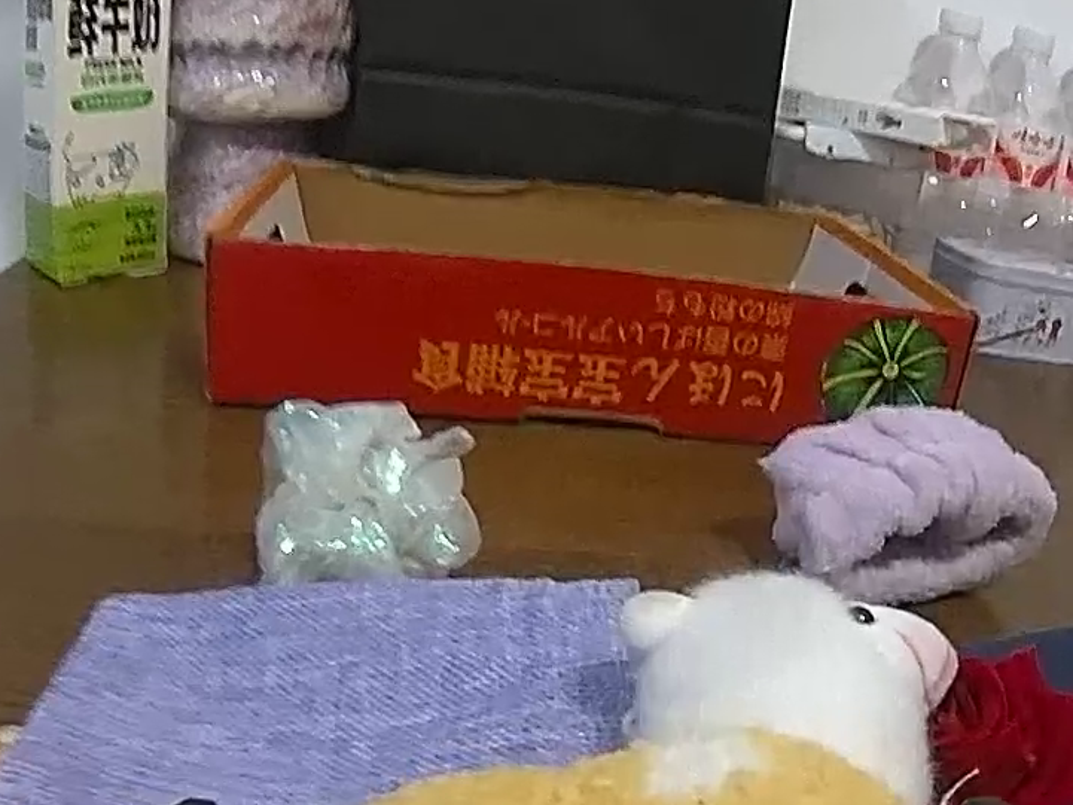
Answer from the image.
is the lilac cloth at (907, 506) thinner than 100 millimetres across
Yes

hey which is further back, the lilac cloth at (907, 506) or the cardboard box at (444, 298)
The cardboard box

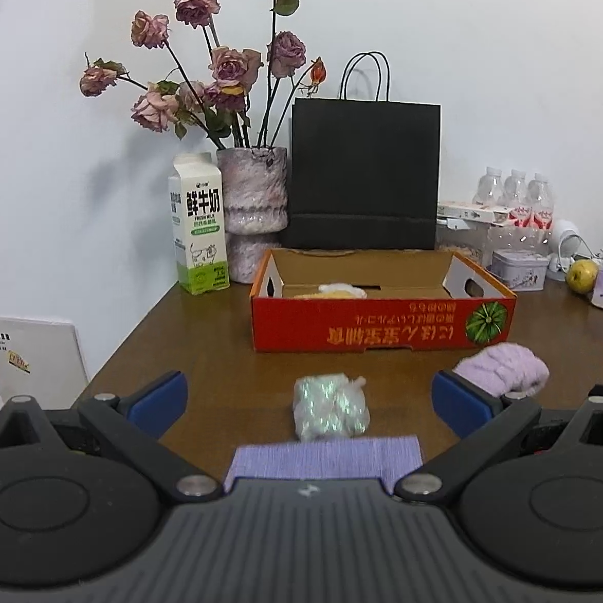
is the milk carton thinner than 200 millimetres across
Yes

